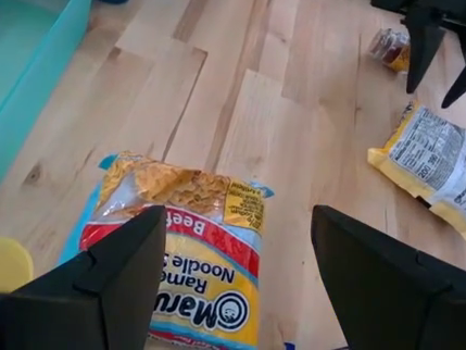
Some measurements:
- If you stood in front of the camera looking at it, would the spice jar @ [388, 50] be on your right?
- no
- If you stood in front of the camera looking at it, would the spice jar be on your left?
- yes
